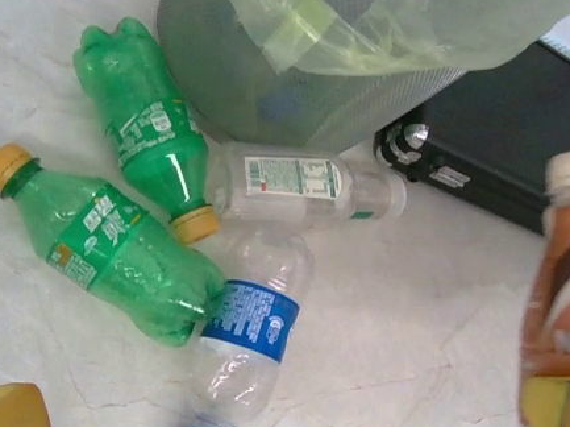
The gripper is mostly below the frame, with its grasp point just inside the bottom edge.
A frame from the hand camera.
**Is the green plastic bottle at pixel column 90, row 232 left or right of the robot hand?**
The answer is left.

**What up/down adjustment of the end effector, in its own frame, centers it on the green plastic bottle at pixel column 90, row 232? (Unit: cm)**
You'd move 6.8 centimeters down.

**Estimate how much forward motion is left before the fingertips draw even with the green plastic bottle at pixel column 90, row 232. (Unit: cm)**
19.6 centimeters forward.

